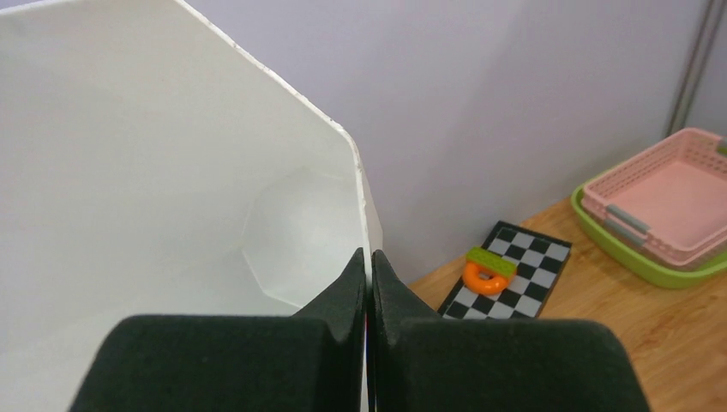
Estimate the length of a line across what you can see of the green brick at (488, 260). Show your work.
Real span ≈ 9.6 cm
Edges: (469, 251), (515, 272)
Apparent span = √((515 - 469)² + (272 - 251)²) = 51 px
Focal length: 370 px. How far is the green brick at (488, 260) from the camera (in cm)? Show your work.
Distance = focal length · real span / apparent span = 370 · 9.6 / 51 = 69.6 cm
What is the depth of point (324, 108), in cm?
54.1
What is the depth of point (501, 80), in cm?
63.2
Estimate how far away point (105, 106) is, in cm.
18.4
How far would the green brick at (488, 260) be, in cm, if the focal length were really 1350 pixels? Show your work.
Distance = focal length · real span / apparent span = 1350 · 9.6 / 51 = 254.1 cm
